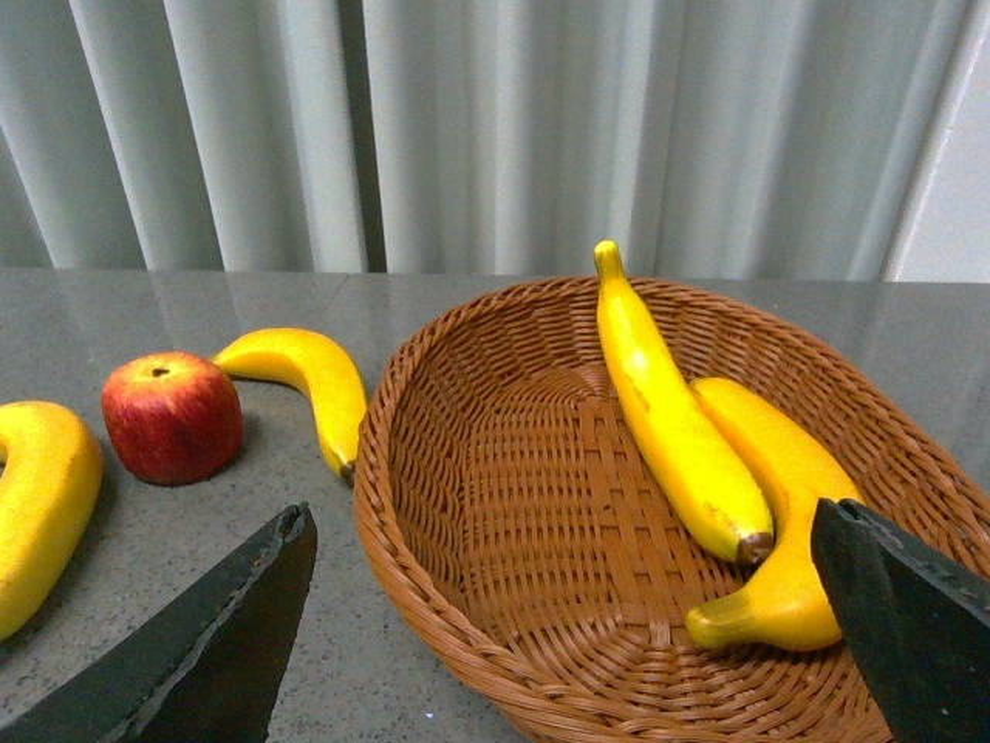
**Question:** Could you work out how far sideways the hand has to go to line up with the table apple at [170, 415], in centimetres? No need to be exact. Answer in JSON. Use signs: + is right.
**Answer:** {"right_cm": -18}

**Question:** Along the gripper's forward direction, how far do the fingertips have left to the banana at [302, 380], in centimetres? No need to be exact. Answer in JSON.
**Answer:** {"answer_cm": 27}

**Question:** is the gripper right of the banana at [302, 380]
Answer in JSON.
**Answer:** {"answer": true}

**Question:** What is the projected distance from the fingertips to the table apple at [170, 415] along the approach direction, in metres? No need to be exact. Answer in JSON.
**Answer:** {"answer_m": 0.19}

